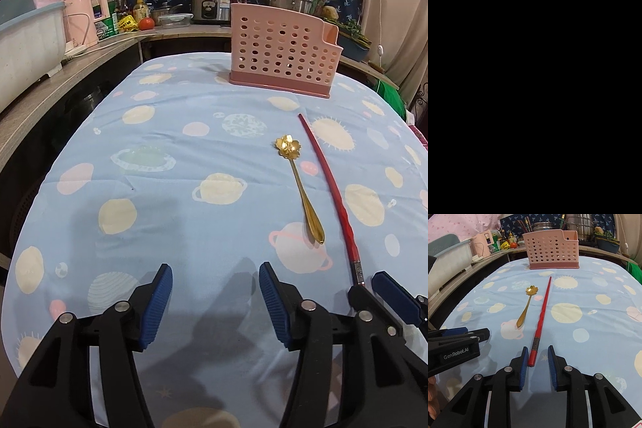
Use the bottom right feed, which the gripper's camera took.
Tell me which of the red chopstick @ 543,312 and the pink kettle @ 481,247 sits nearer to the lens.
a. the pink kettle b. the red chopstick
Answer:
b
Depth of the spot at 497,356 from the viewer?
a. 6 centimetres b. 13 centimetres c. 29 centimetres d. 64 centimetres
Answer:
b
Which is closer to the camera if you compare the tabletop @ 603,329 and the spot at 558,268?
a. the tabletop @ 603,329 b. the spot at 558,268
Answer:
a
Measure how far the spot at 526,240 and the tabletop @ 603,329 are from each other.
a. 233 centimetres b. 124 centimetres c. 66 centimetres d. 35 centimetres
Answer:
d
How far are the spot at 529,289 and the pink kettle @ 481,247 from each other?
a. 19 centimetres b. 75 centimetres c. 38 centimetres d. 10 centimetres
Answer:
b
